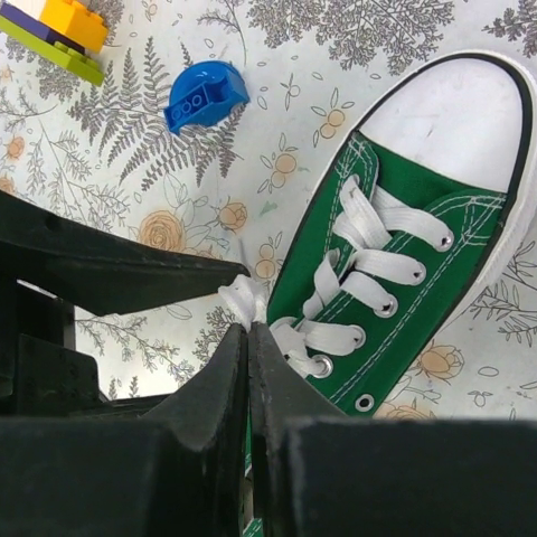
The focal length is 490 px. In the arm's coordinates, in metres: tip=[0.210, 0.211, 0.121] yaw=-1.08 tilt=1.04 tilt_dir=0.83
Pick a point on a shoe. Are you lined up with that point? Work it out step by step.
Shoe: at (416, 220)
Going straight down, the gripper lands at: (309, 327)
Offset right in the image ≈ 0.039 m
Offset up in the image ≈ 0.041 m
Image right, in the arm's axes = (cos(yaw), sin(yaw)) = (cos(-1.08), sin(-1.08)) = (0.471, -0.882)
Image up, in the arm's axes = (-sin(yaw), cos(yaw)) = (0.882, 0.471)
Move = offset right × image right + offset up × image up = 0.039 × (0.471, -0.882) + 0.041 × (0.882, 0.471) = (0.055, -0.015) m
Target = tip + move = (0.210, 0.211) + (0.055, -0.015) = (0.265, 0.196) m
Length of the move = √(0.055² + (-0.015)²) = 0.057 m
Lined up (within 0.02 m)? 0.057 ≥ 0.02, so no
